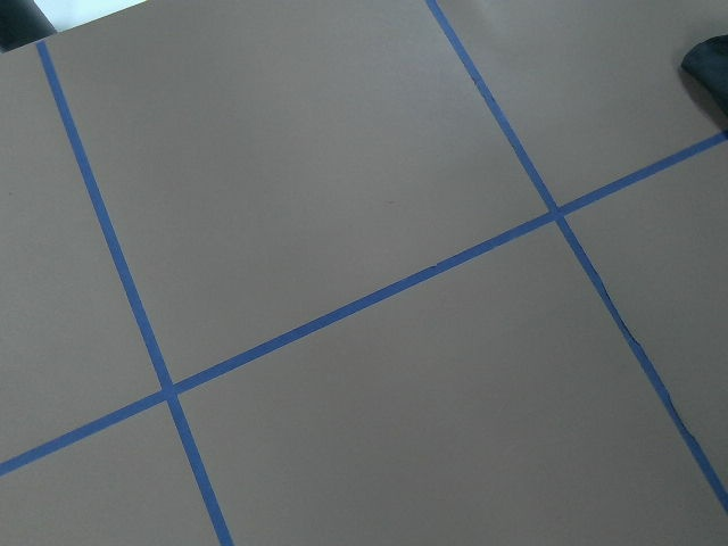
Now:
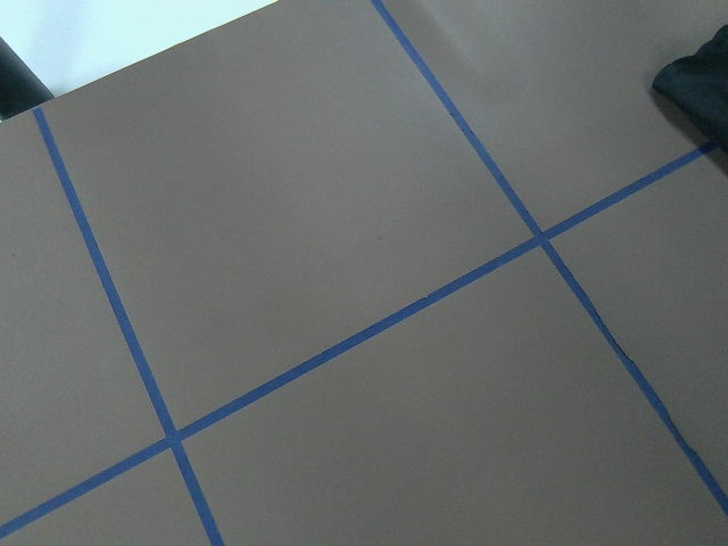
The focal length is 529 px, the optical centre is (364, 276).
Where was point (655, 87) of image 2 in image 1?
[684, 66]
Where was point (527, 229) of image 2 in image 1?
[542, 203]
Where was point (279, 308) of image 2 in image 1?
[284, 267]
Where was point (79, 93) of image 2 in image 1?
[85, 30]
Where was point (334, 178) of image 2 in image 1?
[348, 136]
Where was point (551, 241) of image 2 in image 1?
[566, 217]
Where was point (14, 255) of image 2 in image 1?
[11, 194]
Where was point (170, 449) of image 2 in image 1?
[165, 402]
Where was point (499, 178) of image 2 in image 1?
[518, 148]
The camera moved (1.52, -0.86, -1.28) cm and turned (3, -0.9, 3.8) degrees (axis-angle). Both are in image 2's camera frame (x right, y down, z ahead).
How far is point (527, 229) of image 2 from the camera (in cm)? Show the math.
In image 1: (542, 203)
Lens distortion: small
With the camera's turn undone = (542, 203) rotated by (-3, 0.9, -3.8) degrees = (546, 219)
Shift in x = 546 - 527 = 19 px
Pixels from centre = 546 - 364 = 182 px
Depth = (focal length * move right - pixels from centre * move ahead) / shift = (529 * 1.52 - 182 * (-1.28)) / 19 = (804.08 - (-232.96)) / 19 = 1037.04 / 19 = 54.6 cm
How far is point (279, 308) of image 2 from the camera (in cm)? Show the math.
In image 1: (284, 267)
Lens distortion: small
With the camera's turn undone = (284, 267) rotated by (-3, 0.9, -3.8) degrees = (293, 300)
Shift in x = 293 - 279 = 14 px
Pixels from centre = 293 - 364 = -71 px
Depth = (focal length * move right - pixels from centre * move ahead) / shift = (529 * 1.52 - (-71) * (-1.28)) / 14 = (804.08 - 90.88) / 14 = 713.2 / 14 = 50.9 cm
